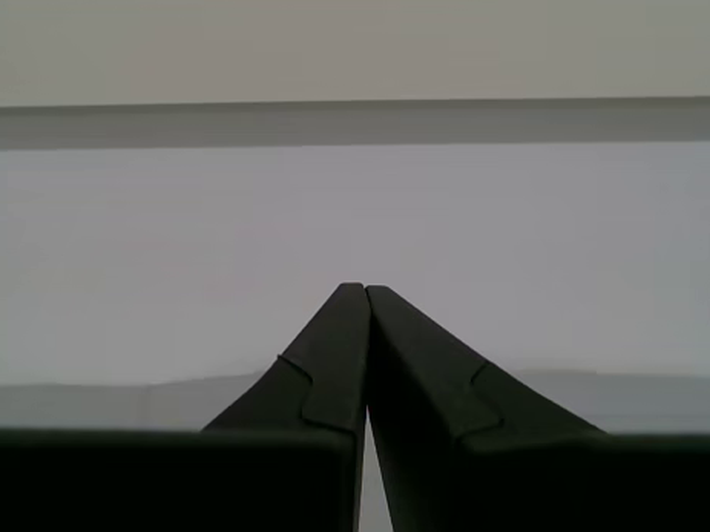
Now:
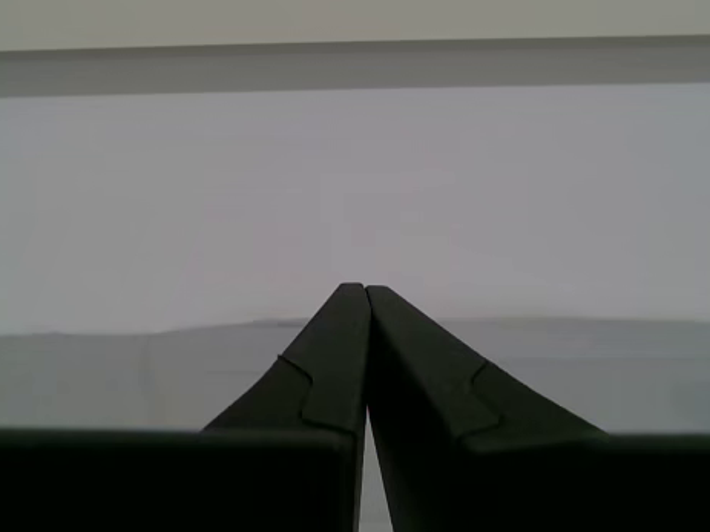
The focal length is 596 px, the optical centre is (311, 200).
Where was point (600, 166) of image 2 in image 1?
[600, 217]
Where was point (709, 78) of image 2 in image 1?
[707, 132]
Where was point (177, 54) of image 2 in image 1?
[179, 106]
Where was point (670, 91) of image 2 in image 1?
[669, 144]
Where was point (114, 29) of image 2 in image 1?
[117, 84]
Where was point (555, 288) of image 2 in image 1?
[557, 338]
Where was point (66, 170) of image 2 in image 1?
[67, 219]
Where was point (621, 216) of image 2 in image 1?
[622, 267]
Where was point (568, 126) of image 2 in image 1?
[567, 178]
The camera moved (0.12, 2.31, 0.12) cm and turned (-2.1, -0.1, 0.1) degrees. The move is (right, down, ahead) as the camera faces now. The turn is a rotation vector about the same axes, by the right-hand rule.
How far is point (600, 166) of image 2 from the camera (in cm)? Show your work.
Match in image 1: (600, 217)
Lens distortion: small
With the camera's turn undone = (600, 217) rotated by (2.1, 0.1, -0.1) degrees = (601, 195)
Parallax in y = 195 - 166 = 29 px
Pixels from centre = 195 - 200 = -5 px
Depth = (focal length * move down - pixels from centre * move ahead) / parallax = (596 * 2.31 - (-5) * 0.12) / 29 = (1376.76 - (-0.6)) / 29 = 1377.36 / 29 = 47.5 cm
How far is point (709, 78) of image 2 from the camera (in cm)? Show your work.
Match in image 1: (707, 132)
Lens distortion: small
With the camera's turn undone = (707, 132) rotated by (2.1, 0.1, -0.1) degrees = (710, 109)
Parallax in y = 109 - 78 = 31 px
Pixels from centre = 109 - 200 = -91 px
Depth = (focal length * move down - pixels from centre * move ahead) / parallax = (596 * 2.31 - (-91) * 0.12) / 31 = (1376.76 - (-10.92)) / 31 = 1387.68 / 31 = 44.8 cm
